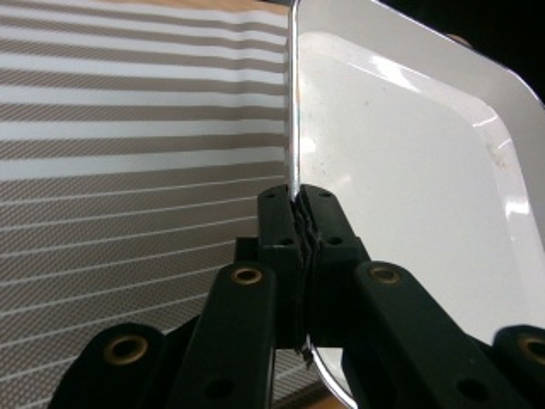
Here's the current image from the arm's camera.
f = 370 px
1. Estimate depth: the white dish at (443, 196).
A. 17 centimetres
B. 12 centimetres
A
2. Depth to pixel (186, 109), please.
A. 11 centimetres
B. 6 centimetres
C. 24 centimetres
D. 3 centimetres
C
3. Between pixel (91, 203) and pixel (51, 16), what's closest to the camera?
A. pixel (91, 203)
B. pixel (51, 16)
A
4. what is distance of pixel (392, 21) to the camera
A. 65 centimetres
B. 124 centimetres
C. 18 centimetres
D. 34 centimetres
C
